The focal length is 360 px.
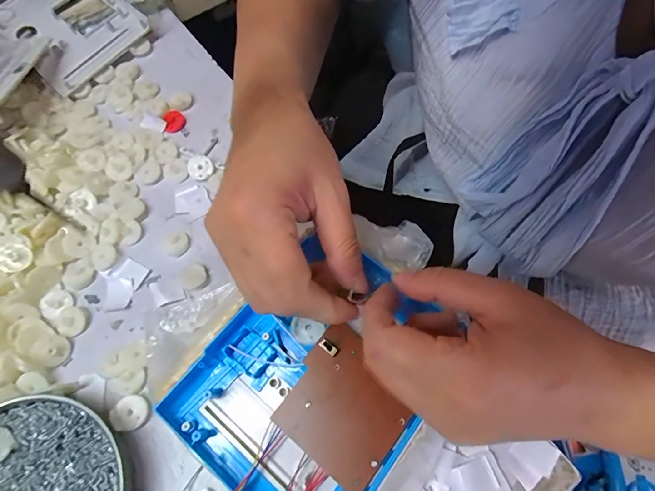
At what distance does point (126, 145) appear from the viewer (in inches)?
14.05

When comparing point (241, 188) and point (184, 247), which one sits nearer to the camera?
point (241, 188)

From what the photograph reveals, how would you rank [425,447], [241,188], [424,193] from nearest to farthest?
[241,188], [425,447], [424,193]

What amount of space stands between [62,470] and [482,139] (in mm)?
350

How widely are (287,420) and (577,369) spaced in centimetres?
16.1

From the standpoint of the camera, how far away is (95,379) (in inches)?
11.06

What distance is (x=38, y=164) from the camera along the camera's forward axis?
1.125 ft

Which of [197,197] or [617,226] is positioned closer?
[617,226]

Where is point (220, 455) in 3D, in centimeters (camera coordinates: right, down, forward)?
(-6.4, 12.8, 22.3)

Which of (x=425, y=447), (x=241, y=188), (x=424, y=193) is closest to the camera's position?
(x=241, y=188)

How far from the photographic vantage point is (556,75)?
0.175m

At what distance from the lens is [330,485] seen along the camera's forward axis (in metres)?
0.218

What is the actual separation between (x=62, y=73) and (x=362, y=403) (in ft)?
1.441

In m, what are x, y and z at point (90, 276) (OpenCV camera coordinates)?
(-0.195, 0.026, 0.311)

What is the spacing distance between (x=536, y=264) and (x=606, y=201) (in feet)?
0.195

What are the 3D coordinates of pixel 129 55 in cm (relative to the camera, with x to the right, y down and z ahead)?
(-21.6, -20.8, 41.0)

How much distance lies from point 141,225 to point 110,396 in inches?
5.53

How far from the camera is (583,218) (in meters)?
0.185

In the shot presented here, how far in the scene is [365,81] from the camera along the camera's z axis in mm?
907

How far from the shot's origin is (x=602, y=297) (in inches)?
11.60

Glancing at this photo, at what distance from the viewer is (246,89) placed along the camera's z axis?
21.2 cm

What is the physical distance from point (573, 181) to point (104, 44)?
46.8 cm

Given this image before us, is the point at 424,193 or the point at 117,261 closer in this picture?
the point at 117,261
